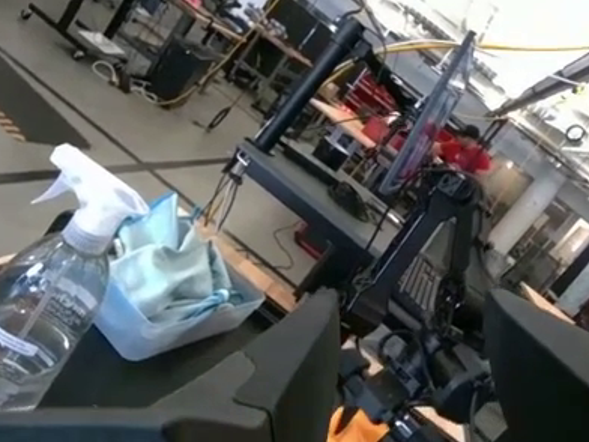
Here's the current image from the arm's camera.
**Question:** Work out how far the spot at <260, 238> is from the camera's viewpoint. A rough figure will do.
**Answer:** 355cm.

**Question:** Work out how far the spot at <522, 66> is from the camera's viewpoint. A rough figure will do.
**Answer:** 465cm.

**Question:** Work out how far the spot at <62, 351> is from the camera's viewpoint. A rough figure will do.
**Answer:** 44cm.

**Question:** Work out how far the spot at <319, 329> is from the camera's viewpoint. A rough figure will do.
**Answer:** 8cm.

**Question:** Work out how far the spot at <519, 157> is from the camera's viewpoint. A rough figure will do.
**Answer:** 487cm.

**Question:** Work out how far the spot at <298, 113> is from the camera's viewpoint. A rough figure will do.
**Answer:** 126cm.

